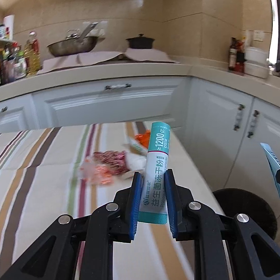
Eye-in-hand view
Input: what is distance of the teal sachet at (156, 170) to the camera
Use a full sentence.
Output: The teal sachet at (156, 170) lies at roughly 121 millimetres from the camera.
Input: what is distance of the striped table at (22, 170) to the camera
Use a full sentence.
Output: The striped table at (22, 170) lies at roughly 292 millimetres from the camera.
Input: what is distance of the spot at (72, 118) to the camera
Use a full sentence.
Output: The spot at (72, 118) lies at roughly 670 millimetres from the camera.
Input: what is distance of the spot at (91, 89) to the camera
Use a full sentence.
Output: The spot at (91, 89) lies at roughly 638 millimetres from the camera.
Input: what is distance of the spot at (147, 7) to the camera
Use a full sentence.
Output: The spot at (147, 7) lies at roughly 952 millimetres from the camera.
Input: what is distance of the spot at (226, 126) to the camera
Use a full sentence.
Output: The spot at (226, 126) lies at roughly 647 millimetres from the camera.
